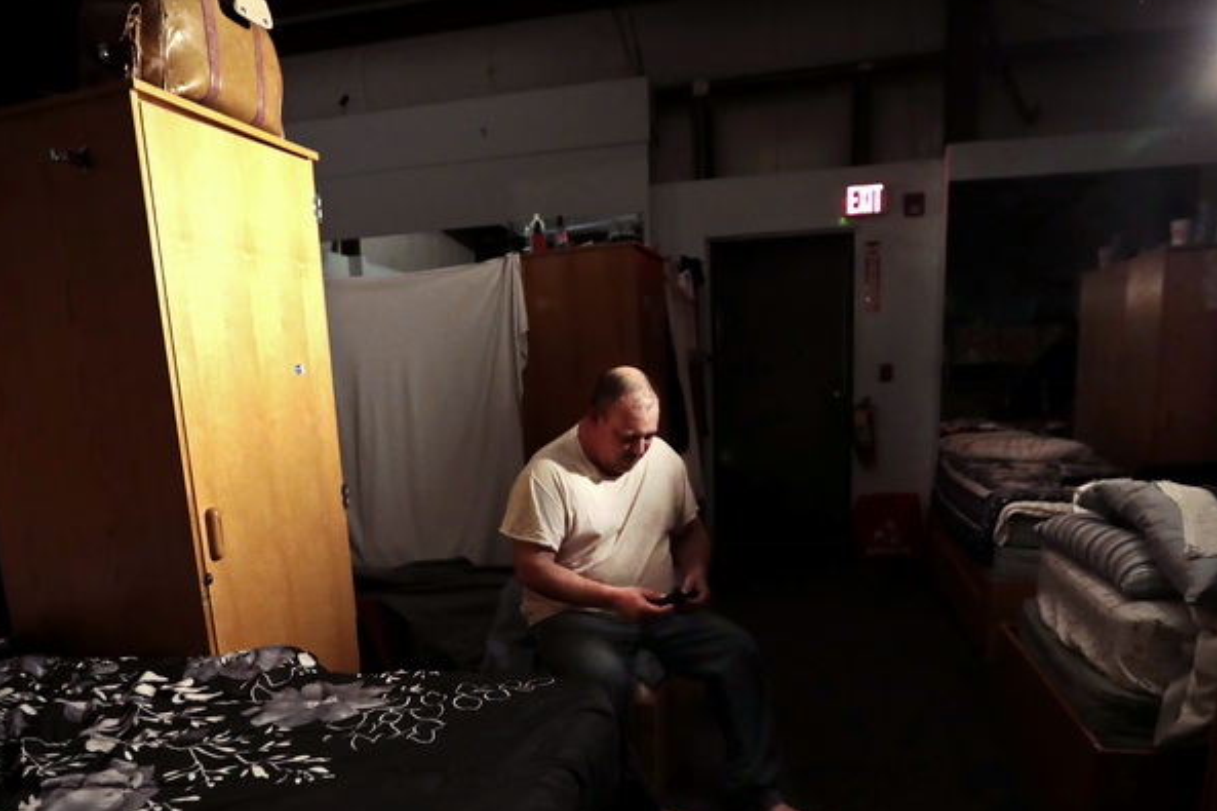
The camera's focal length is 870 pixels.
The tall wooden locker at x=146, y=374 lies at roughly 2.08 m from the camera.
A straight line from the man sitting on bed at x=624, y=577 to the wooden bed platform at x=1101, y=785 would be 1.41 m long.
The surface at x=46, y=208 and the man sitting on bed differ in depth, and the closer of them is the surface at x=46, y=208.
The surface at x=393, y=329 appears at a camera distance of 3.86 m.
